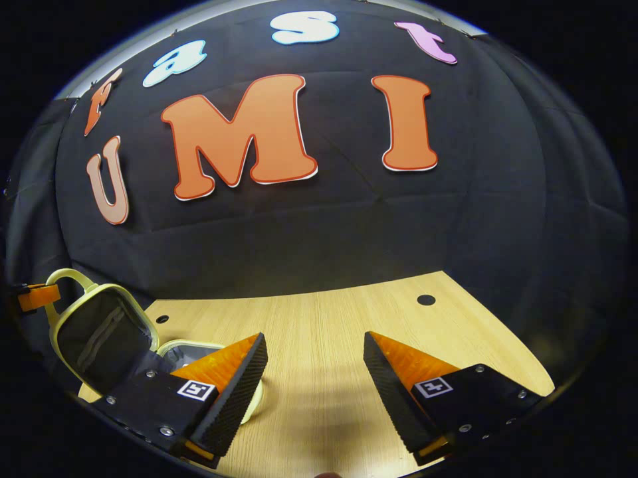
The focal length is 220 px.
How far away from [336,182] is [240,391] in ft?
1.52

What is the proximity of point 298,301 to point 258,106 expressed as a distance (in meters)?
0.59

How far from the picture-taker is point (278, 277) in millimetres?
585

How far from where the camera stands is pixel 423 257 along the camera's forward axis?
0.59 m

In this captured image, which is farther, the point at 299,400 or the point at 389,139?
the point at 389,139

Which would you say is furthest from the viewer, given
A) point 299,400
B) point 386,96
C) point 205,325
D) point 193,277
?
point 193,277

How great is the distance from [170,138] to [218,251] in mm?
372

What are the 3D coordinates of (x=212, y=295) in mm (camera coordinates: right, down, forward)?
(-342, 203, 601)

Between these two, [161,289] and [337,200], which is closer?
[337,200]

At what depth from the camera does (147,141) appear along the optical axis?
0.36 meters

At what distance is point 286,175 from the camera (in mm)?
449

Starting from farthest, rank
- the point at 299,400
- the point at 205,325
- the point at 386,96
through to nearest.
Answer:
1. the point at 205,325
2. the point at 386,96
3. the point at 299,400

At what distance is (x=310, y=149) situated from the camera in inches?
16.86

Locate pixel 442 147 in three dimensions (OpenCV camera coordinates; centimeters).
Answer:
(32.4, -27.3, 43.7)

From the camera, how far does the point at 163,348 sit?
311 mm

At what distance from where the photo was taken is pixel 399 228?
540 mm

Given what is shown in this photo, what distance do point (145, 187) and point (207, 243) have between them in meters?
0.26

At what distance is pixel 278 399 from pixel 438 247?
61.4 cm

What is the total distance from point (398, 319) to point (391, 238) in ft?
0.80

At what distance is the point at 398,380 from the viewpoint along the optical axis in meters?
0.08

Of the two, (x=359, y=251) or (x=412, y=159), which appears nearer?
(x=412, y=159)

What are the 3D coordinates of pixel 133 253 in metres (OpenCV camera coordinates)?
(-0.605, 0.046, 0.500)

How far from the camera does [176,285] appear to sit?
57.4 cm
